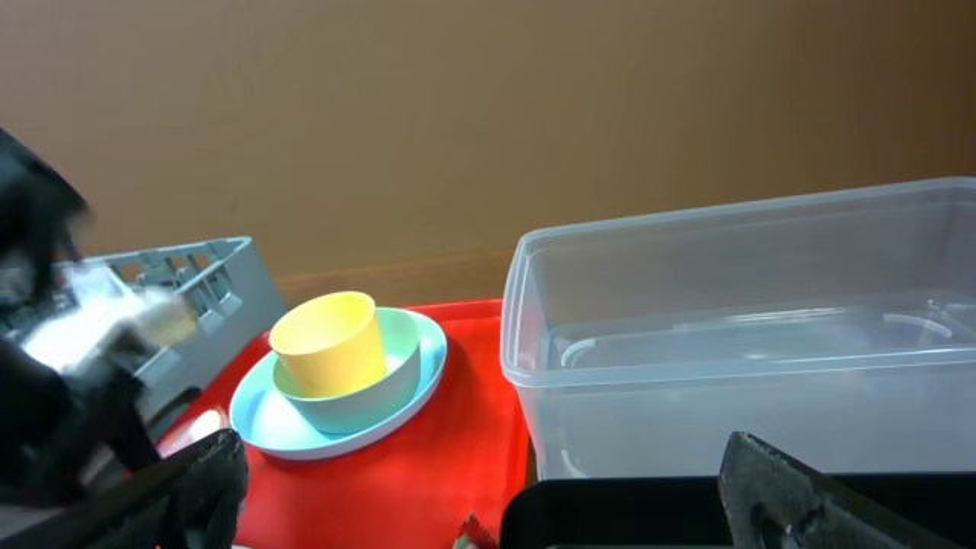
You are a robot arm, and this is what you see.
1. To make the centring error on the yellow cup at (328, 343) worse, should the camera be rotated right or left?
right
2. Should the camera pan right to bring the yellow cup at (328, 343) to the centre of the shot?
no
